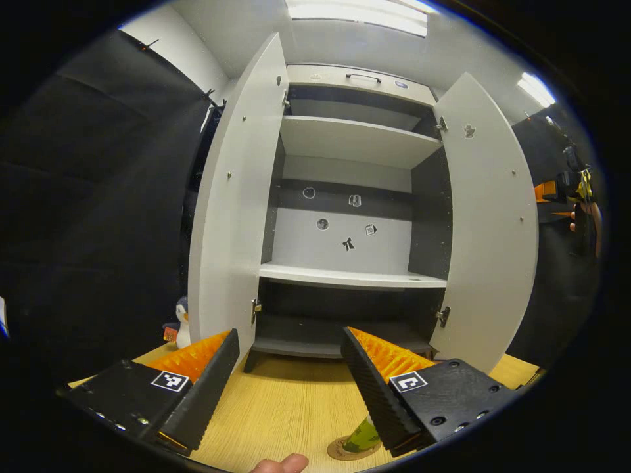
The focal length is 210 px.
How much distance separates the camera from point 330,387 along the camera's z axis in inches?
15.06

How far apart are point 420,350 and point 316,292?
0.370m

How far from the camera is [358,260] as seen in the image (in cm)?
69.1

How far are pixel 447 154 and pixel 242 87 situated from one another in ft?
1.679

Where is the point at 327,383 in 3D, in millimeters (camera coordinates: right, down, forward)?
(43, 409, 399)

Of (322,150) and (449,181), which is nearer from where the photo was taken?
(449,181)

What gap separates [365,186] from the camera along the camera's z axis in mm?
691

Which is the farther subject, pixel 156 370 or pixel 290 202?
pixel 290 202

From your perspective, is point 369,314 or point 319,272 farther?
point 369,314

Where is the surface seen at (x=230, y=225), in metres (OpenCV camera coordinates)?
(-0.100, -0.016, 0.232)

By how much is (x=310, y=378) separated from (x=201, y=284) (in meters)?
0.442

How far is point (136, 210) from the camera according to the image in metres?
0.584

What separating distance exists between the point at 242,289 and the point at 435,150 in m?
0.654

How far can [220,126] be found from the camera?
18.3 centimetres

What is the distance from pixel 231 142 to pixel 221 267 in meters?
0.163

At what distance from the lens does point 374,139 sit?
21.20 inches

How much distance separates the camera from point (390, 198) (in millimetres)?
691

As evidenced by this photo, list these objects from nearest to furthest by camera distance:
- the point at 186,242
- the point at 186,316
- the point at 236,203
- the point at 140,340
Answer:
the point at 236,203 → the point at 186,316 → the point at 140,340 → the point at 186,242

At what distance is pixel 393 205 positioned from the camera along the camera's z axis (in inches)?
27.21

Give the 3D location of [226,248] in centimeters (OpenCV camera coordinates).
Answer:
(-10.2, 1.6, 22.5)

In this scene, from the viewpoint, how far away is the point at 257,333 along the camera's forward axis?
1.407ft

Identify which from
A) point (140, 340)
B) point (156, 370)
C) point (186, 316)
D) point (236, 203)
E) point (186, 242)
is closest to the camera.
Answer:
point (156, 370)

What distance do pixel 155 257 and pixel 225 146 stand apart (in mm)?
791
